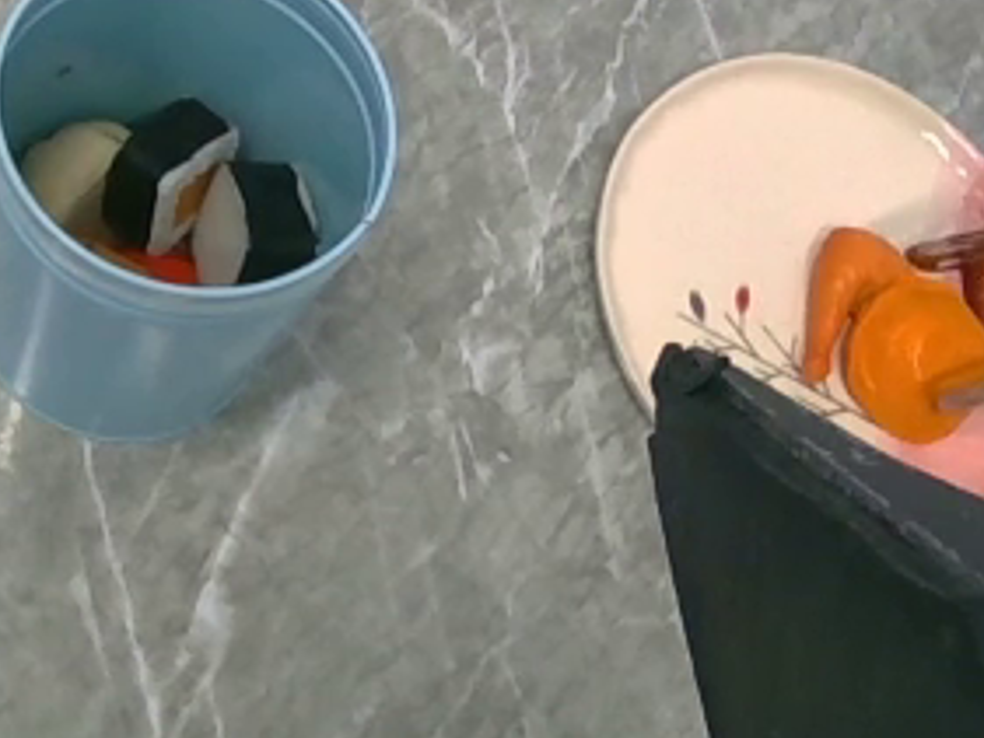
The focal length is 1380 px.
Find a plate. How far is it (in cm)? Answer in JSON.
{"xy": [772, 148], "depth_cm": 57.4}
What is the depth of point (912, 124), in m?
0.594
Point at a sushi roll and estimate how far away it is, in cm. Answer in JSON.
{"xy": [257, 232], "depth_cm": 41.5}
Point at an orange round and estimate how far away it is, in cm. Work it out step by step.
Pixel: (919, 348)
Opposite edges: (867, 410), (968, 308)
Span in pixels = √((968 − 867)² + (410 − 308)²) = 144 px
Actual span ≈ 5.5 cm
Distance from the camera = focal length × actual span ÷ span in pixels = 1380 × 5.5 ÷ 144 = 52.7 cm
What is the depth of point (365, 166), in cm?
37.5
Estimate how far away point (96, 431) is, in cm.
46.6
